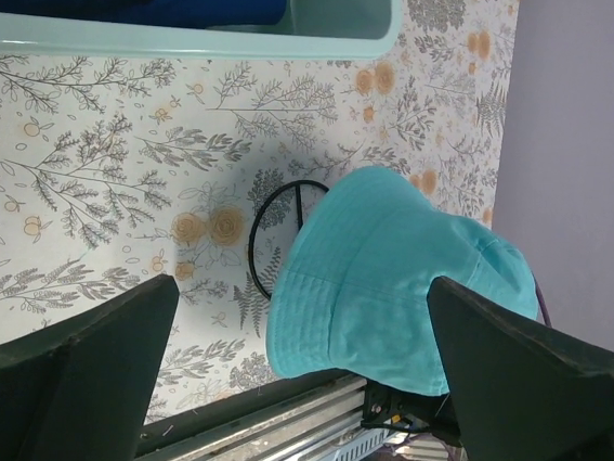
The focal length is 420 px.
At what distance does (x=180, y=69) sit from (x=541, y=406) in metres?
0.360

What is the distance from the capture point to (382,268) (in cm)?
30.5

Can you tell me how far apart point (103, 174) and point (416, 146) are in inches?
16.96

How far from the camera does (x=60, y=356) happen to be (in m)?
0.081

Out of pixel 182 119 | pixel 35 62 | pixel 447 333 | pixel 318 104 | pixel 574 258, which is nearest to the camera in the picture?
pixel 447 333

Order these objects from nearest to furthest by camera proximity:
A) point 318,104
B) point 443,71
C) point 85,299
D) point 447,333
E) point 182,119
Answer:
1. point 447,333
2. point 85,299
3. point 182,119
4. point 318,104
5. point 443,71

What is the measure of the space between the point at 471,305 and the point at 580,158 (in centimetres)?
79.8

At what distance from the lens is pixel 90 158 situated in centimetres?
32.0

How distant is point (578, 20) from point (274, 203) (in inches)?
27.51

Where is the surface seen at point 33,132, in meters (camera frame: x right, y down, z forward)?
(-0.191, -0.068, 0.293)

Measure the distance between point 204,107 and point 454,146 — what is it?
1.481 feet

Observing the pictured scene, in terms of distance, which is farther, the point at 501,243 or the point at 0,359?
the point at 501,243

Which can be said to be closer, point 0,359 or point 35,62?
point 0,359

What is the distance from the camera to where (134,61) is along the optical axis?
13.04 inches

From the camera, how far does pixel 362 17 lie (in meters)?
0.323

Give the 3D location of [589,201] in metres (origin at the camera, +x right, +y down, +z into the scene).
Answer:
(0.509, -0.053, 0.744)

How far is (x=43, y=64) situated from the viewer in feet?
0.954

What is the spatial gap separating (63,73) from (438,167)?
0.521 metres

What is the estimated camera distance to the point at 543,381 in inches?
3.06

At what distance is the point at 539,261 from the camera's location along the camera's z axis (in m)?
0.808

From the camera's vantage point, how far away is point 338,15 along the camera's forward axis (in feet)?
1.110

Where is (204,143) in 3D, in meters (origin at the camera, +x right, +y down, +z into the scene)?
(-0.093, -0.078, 0.381)
